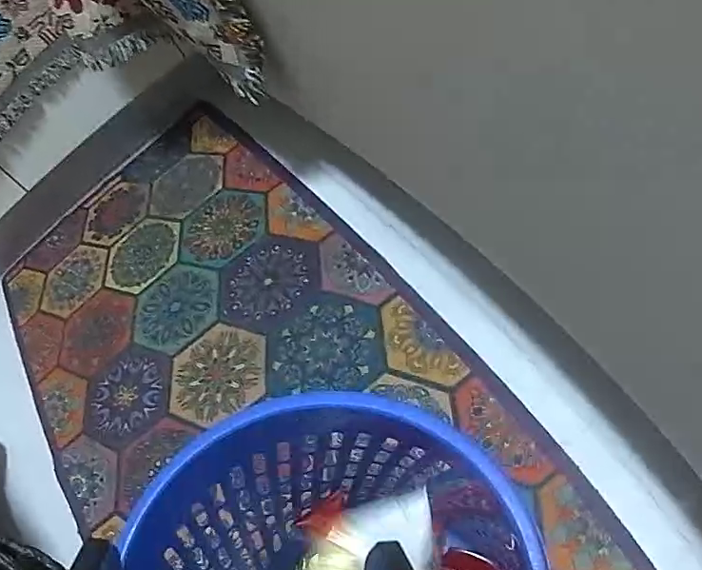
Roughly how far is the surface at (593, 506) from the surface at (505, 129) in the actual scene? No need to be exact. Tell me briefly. Just about 0.32m.
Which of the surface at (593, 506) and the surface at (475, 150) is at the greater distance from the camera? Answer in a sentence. The surface at (593, 506) is more distant.
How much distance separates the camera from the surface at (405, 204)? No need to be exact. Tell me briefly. Maybe 0.67m.
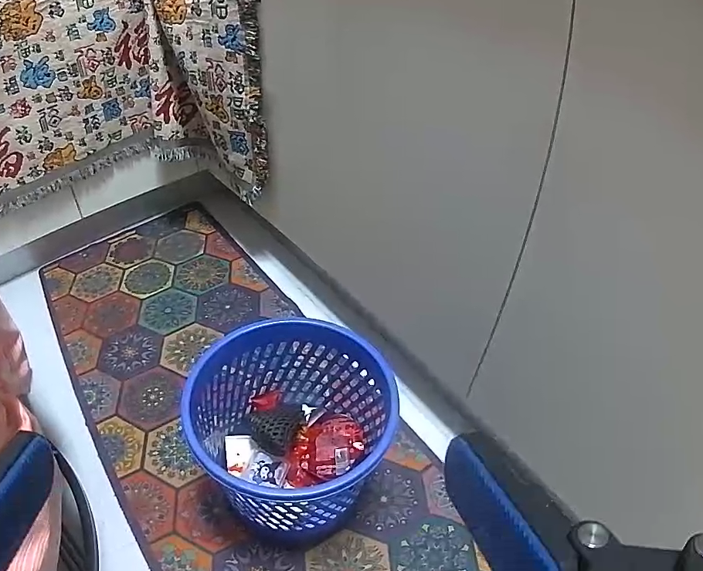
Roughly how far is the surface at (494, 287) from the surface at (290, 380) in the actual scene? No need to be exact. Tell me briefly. Just about 0.31m.
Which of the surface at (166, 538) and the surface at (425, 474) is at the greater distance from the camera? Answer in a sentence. The surface at (425, 474) is more distant.
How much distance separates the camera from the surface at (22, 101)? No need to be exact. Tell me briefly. Maybe 0.73m.
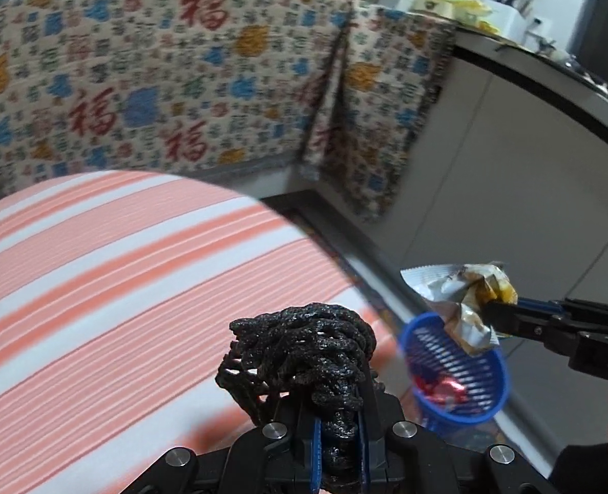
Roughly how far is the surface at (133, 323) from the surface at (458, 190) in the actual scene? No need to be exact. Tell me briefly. Just about 0.76m.
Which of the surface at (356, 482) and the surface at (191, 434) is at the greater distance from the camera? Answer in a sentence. The surface at (191, 434) is more distant.
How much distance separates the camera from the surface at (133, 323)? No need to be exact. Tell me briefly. Maybe 0.25m.
